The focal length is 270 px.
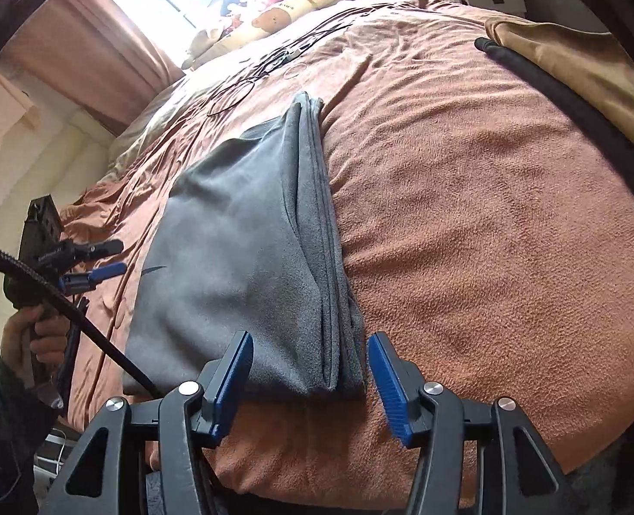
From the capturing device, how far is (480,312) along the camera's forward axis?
0.510ft

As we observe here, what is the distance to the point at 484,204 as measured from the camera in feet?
0.628

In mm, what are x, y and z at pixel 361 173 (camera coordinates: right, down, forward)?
(45, -86, 269)

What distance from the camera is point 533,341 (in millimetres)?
128

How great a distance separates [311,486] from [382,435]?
0.066 m

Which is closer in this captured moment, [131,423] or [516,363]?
[131,423]

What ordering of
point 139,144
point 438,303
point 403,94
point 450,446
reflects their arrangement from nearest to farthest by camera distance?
1. point 450,446
2. point 438,303
3. point 403,94
4. point 139,144

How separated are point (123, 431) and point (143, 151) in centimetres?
125.7

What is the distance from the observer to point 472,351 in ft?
0.483

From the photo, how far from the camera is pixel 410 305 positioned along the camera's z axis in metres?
0.182

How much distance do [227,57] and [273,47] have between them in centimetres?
40.4

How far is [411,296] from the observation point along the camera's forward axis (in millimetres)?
185

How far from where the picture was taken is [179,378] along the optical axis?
8.16 inches

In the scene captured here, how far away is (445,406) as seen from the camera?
7.2 cm

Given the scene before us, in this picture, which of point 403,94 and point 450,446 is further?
point 403,94

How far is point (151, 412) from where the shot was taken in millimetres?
71

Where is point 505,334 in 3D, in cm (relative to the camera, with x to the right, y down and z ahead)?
(12.0, 4.7, 14.0)

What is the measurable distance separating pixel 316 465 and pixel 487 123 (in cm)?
35.0

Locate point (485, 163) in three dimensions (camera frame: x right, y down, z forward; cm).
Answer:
(15.6, -8.9, 21.0)

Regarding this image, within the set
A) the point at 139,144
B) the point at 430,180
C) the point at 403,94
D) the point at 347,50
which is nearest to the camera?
the point at 430,180

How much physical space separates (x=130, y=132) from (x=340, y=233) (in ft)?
5.238

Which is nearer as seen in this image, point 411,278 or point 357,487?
point 357,487

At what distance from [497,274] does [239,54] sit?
1.547 m
